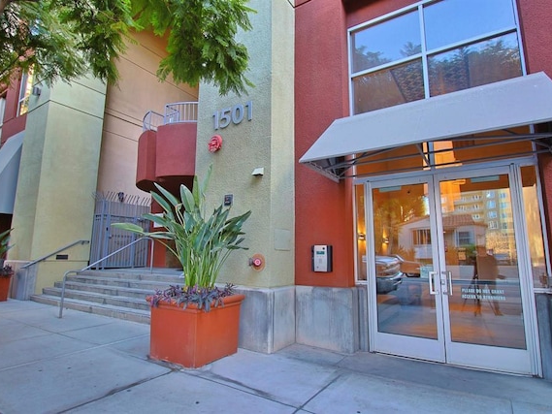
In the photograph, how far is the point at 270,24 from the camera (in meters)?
5.84

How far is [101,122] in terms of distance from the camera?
35.6 ft

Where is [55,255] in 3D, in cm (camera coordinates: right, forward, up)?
(-657, 960, -145)

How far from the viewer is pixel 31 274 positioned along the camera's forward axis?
9149mm

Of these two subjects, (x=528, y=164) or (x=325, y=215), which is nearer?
(x=528, y=164)

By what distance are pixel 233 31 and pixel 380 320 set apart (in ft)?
15.9

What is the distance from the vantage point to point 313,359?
4.69 m

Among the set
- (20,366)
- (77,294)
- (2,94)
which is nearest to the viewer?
(20,366)

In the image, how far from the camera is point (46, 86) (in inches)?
397

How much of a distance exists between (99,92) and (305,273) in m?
9.76

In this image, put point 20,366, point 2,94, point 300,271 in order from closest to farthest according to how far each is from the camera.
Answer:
point 20,366 < point 300,271 < point 2,94

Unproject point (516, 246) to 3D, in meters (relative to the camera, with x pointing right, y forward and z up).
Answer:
(3.20, 4.31, -0.53)

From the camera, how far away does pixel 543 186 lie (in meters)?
4.13

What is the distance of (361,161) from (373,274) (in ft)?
6.08

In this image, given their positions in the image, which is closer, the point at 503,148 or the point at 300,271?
the point at 503,148

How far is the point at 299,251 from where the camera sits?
577 cm

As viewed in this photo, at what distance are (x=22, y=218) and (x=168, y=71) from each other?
8.12 m

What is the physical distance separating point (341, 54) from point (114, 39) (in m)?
3.75

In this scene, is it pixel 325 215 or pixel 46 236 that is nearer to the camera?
pixel 325 215

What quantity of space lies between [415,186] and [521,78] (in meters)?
1.88

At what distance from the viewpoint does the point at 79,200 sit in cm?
1015

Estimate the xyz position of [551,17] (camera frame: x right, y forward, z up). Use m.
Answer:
(3.63, 4.27, 2.49)

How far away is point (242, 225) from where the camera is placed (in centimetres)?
527
